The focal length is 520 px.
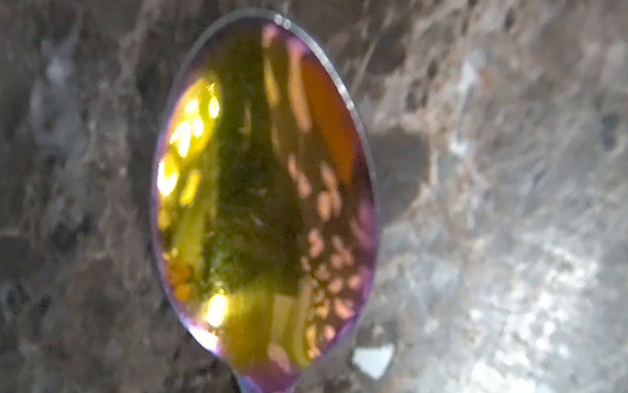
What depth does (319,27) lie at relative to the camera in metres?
0.086

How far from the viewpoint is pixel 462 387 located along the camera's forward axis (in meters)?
0.090

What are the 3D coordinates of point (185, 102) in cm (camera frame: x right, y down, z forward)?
(-2.1, -1.4, 8.3)

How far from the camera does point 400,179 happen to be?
8.8 cm

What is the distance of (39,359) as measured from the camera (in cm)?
8.7

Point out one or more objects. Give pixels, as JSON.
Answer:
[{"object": "spoon", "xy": [265, 186]}]

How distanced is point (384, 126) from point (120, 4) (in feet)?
0.153

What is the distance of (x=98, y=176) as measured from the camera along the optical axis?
86mm

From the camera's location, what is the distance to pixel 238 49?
83 millimetres

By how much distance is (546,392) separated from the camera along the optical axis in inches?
3.58

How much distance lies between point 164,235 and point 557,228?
6.4cm

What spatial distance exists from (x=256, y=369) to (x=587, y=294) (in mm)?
55

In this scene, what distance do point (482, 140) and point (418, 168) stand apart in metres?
0.011

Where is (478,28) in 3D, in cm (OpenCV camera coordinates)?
(2.5, -2.4, 8.8)

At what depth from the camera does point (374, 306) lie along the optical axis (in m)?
0.089
